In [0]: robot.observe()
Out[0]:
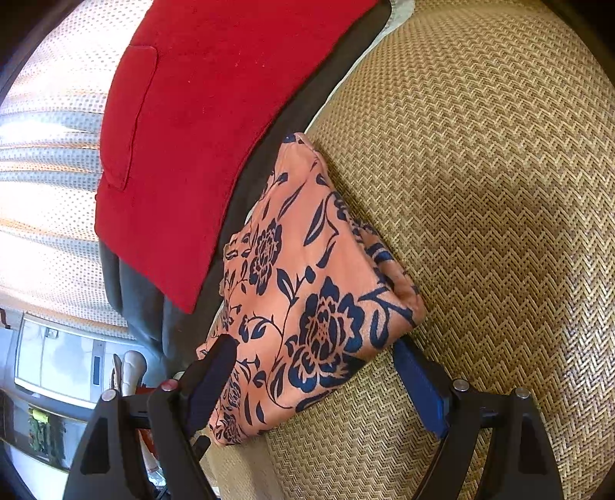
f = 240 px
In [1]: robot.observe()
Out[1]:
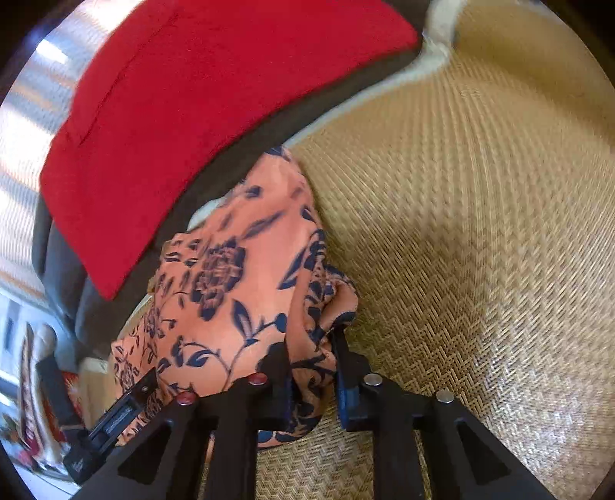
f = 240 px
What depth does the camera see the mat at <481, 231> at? ~123 millimeters.
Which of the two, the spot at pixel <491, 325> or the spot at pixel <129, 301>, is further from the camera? The spot at pixel <129, 301>.
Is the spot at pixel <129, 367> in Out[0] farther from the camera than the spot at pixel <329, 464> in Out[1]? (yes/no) Yes.
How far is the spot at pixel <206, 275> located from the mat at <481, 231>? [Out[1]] ~223 millimeters.
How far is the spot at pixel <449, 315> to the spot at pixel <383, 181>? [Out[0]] ~113 millimeters.
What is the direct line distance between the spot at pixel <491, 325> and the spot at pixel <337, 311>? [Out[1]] ~92 millimeters.
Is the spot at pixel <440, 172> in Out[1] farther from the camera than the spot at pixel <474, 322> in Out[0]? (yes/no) Yes.
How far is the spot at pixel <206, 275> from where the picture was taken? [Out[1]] ~203 millimeters.
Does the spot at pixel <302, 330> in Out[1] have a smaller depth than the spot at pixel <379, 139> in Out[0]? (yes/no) Yes.
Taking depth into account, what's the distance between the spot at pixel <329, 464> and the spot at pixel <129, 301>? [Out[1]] ~613 millimeters.
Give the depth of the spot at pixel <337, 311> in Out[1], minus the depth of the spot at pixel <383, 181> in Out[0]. -47 millimeters.
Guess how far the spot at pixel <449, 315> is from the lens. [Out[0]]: ~114 millimeters.
